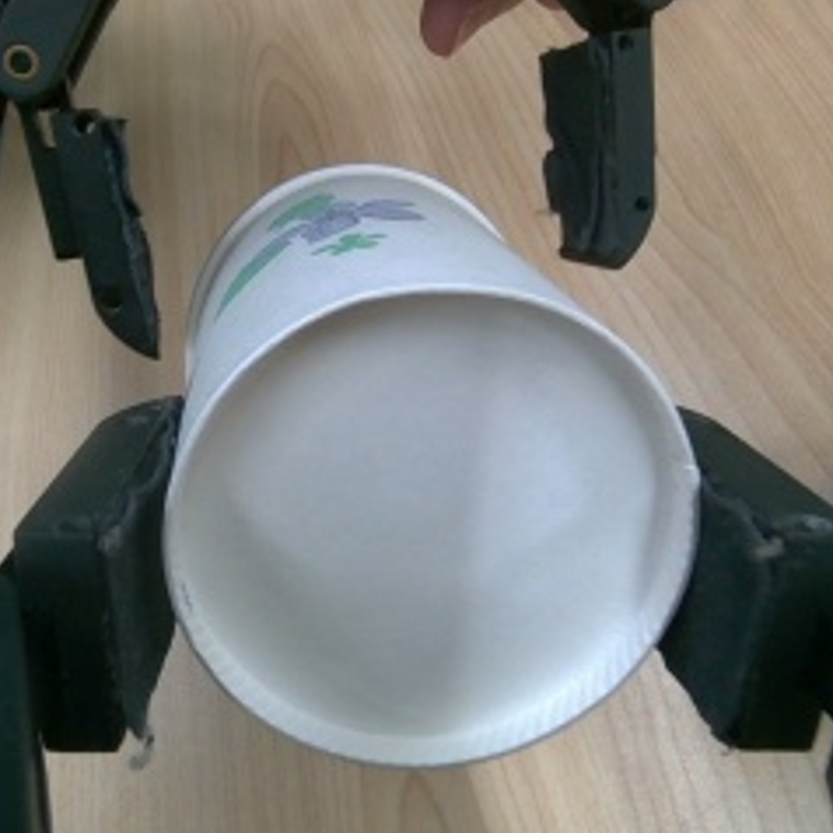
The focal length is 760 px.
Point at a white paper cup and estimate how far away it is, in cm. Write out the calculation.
Pixel: (428, 516)
Edges: (221, 679), (568, 300)
Span in the image = sqrt((568 - 221)**2 + (679 - 300)**2) = 514 px
Physical span ~ 5.0 cm
Depth = focal length * physical span / span in the image = 760 * 5.0 / 514 = 7.4 cm
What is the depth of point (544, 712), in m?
0.08
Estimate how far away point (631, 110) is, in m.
0.13
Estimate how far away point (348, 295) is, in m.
0.07
